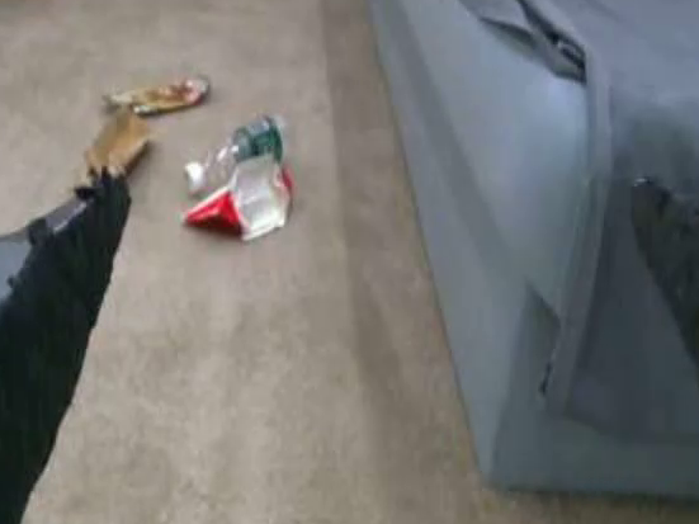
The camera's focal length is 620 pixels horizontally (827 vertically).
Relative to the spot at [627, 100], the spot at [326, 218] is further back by 19.4 inches.
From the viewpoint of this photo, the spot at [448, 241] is 28.7 inches away.
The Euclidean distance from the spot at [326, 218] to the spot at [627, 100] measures 21.3 inches.
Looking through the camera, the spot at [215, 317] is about 28.7 inches away.
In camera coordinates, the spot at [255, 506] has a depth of 22.3 inches.
